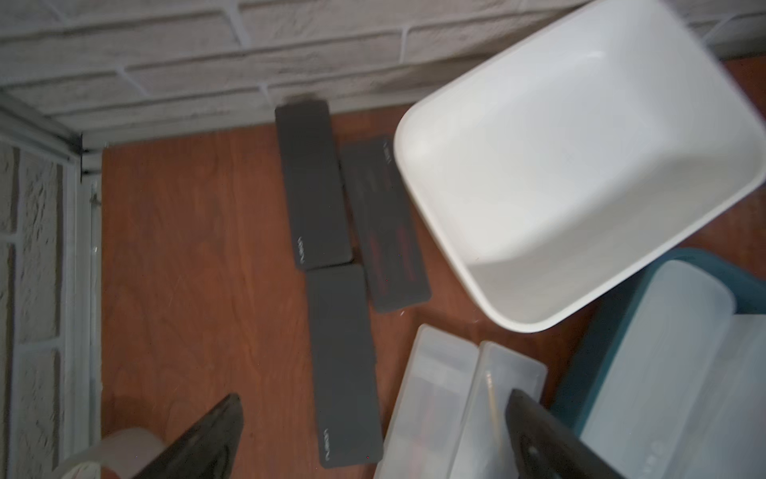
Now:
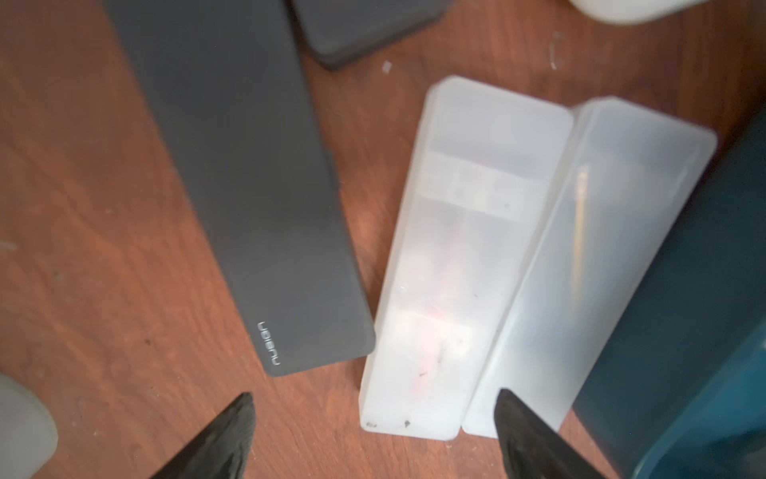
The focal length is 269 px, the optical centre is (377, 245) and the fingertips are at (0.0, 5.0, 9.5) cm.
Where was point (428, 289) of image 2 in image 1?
[414, 427]
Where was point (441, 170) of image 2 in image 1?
[422, 363]
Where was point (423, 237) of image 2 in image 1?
[413, 396]
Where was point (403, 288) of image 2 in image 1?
[401, 424]
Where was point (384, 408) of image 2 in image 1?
out of view
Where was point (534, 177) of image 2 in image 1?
[465, 372]
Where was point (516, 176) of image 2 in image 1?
[457, 370]
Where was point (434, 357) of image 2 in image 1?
[416, 472]
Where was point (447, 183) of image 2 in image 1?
[425, 370]
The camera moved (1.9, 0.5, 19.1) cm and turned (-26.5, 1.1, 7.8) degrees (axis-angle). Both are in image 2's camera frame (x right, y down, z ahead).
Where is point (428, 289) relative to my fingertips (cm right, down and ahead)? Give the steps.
Same point in image 1: (414, 427)
Lens distortion: small, but non-square pixels can throw off triangulation
Estimated depth ~ 16.0 cm
Right of the camera ~ 3.1 cm
Down from the camera ~ 2.4 cm
From the fingertips = (right, down, depth) - fingertips = (3.1, 2.4, 16.0) - (0.0, 5.0, 9.5) = (3.1, -2.6, 6.5) cm
Is that point where the fingertips would close? no
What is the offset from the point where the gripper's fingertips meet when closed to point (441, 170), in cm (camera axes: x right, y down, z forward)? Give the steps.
Same point in image 1: (422, 363)
Lens distortion: small, but non-square pixels can throw off triangulation
Estimated depth ~ 13.9 cm
Right of the camera ~ 3.3 cm
Down from the camera ~ -3.6 cm
From the fingertips = (right, down, depth) - fingertips = (3.3, -3.6, 13.9) - (0.0, 5.0, 9.5) = (3.3, -8.6, 4.4) cm
Is that point where the fingertips would close? no
